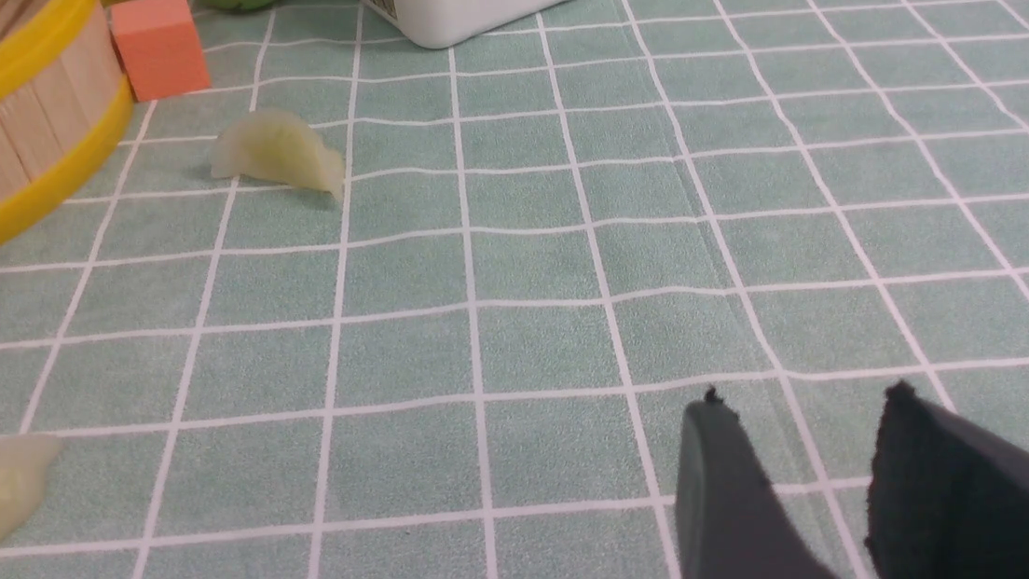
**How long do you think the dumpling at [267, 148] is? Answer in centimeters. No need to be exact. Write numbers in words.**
Five centimetres.

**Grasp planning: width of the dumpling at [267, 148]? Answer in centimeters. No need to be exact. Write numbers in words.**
Three centimetres.

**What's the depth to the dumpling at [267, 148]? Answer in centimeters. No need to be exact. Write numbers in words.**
Thirty-five centimetres.

